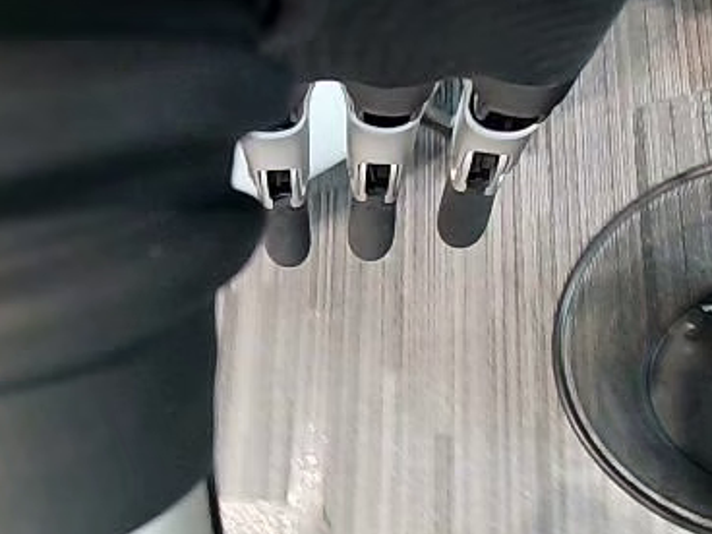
Operator: Need the closer of the spot at pixel (289, 428) and the spot at pixel (302, 163) to the camera.
Robot: the spot at pixel (302, 163)
Operator: how far away is the spot at pixel (649, 529) from the camera in this shot
Use centimetres. No need to be exact.
Robot: approximately 54 centimeters
Operator: From the spot at pixel (649, 529), how far is the spot at pixel (660, 397)? Use centimetres. No need to be exact.
Robot: approximately 12 centimeters
Operator: Along the viewing direction, how far away is the spot at pixel (660, 397)? Use centimetres. No need to be exact.
Robot: approximately 55 centimeters
Operator: distance camera the spot at pixel (295, 225)
Use centimetres. No need to be exact.
Robot: approximately 15 centimeters
Operator: Which one is more in the foreground, the spot at pixel (531, 68) or the spot at pixel (223, 440)?
Robot: the spot at pixel (531, 68)
Operator: How far is the spot at pixel (289, 428) to the spot at pixel (223, 440)? Use centimetres. No need to be exact.
Robot: approximately 13 centimeters
